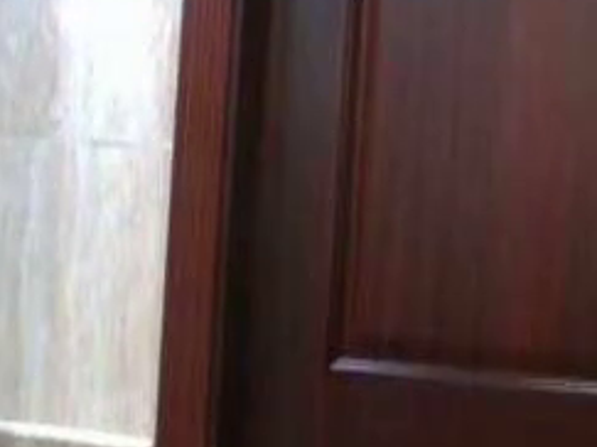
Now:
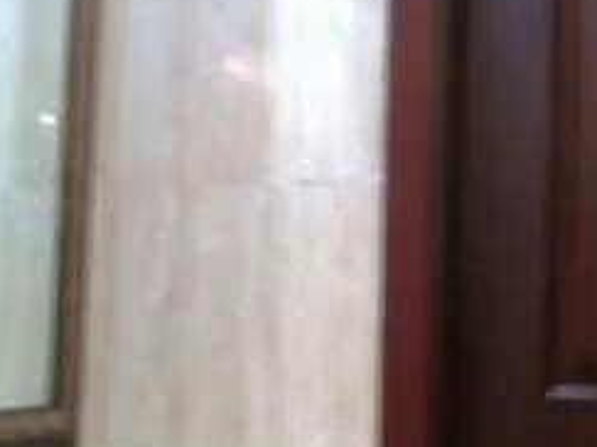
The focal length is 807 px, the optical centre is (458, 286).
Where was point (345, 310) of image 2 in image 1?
[130, 272]
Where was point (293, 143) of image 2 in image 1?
[84, 101]
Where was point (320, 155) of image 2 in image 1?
[111, 116]
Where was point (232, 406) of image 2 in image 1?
[7, 361]
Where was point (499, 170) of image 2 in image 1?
[295, 149]
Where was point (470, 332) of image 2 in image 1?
[259, 303]
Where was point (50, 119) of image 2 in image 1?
out of view
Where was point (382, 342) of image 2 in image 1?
[165, 306]
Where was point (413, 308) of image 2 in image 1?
[199, 275]
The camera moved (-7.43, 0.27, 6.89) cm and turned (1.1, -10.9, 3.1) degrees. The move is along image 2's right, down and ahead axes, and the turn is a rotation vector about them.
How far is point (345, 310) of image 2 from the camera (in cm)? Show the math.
Match in image 1: (130, 272)
Lens distortion: small
Without the rotation = (130, 272) rotated by (-1.1, 10.9, -3.1) degrees = (298, 301)
Disparity in x = 298 − 345 = -47 px
Pixels from centre = 298 − 458 = -160 px
Depth = (focal length × move right − pixels from centre × move ahead) / disparity = (807 × (-7.43) − (-160) × 6.89) / (-47) = (-5996.01 − (-1102.4)) / (-47) = -4893.61 / (-47) = 104.1 cm
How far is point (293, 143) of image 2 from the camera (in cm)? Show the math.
Match in image 1: (84, 101)
Lens distortion: small, but non-square pixels can throw off triangulation
Depth ≈ 106.5 cm
